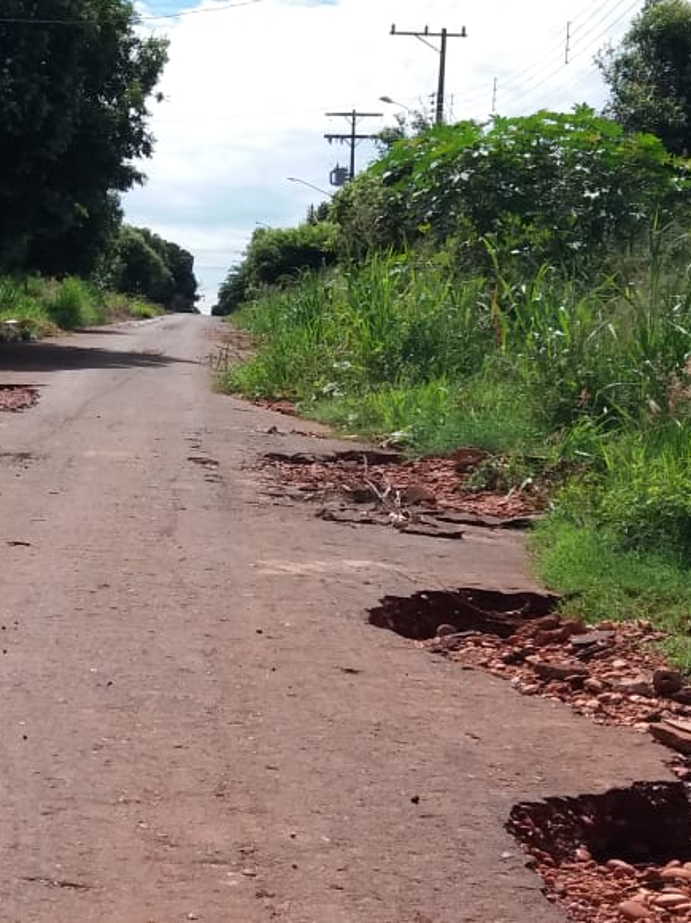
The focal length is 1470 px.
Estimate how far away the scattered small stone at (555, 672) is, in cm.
568.4
